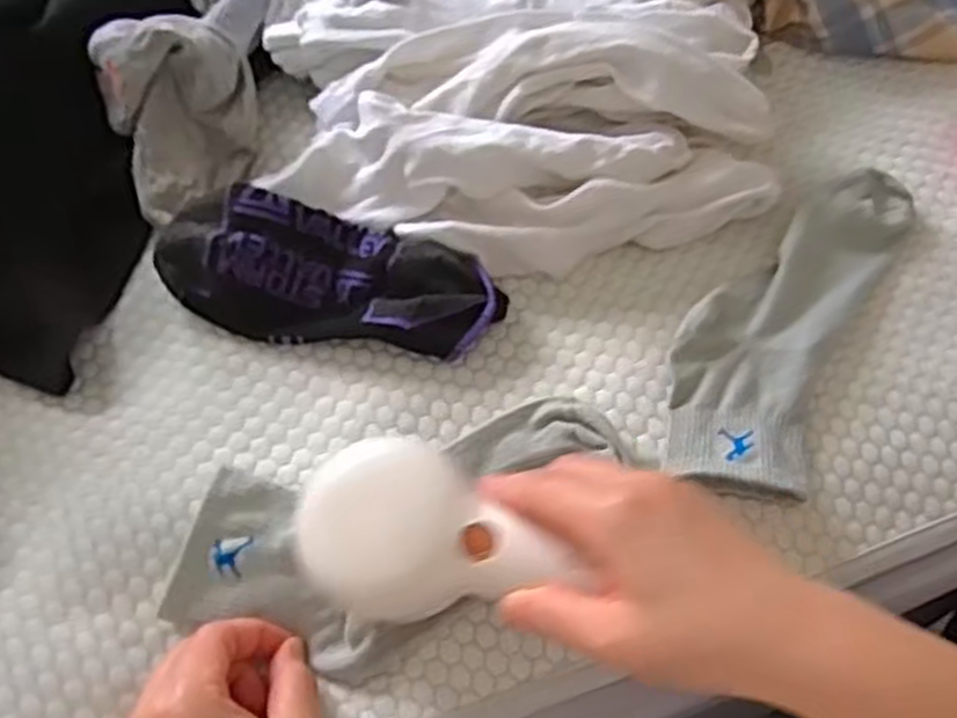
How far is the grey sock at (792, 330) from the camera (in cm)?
50.2
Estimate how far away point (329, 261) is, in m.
0.476
